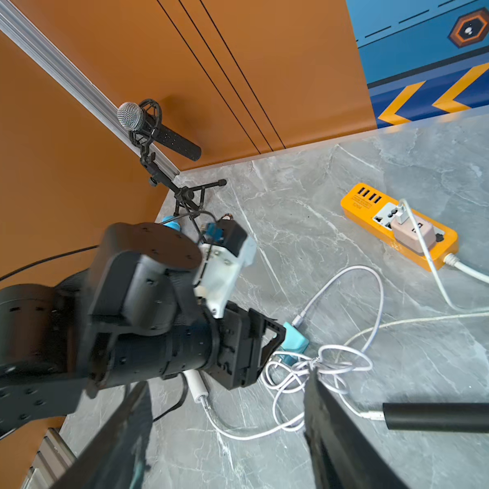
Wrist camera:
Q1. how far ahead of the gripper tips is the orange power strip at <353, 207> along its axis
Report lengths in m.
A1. 0.348m

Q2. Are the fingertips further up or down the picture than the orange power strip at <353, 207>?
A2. down

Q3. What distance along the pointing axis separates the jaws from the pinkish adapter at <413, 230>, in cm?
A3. 23.2cm

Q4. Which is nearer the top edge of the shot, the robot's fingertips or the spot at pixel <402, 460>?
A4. the robot's fingertips

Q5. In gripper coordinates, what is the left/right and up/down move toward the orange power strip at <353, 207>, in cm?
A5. 19.4cm right, 6.4cm down

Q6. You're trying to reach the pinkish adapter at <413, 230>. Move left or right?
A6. right

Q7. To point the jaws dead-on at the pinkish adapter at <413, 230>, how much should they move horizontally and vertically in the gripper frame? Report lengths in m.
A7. 0.216m right, 0.049m down

